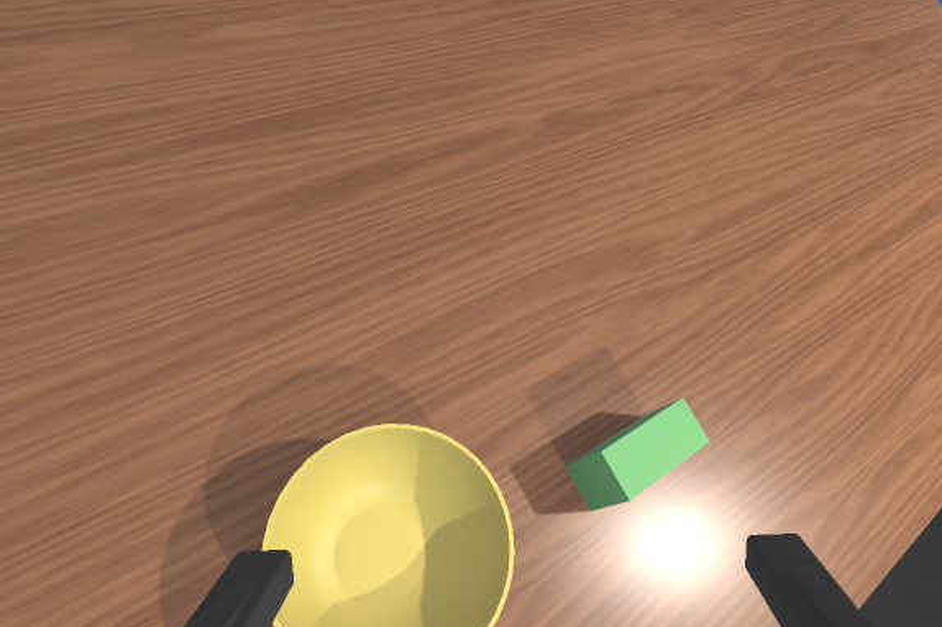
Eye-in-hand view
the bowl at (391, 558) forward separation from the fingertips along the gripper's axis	11 in.
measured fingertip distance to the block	14 in.
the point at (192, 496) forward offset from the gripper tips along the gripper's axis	10 in.
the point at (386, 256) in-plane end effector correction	Left: 4 in, up: 0 in.
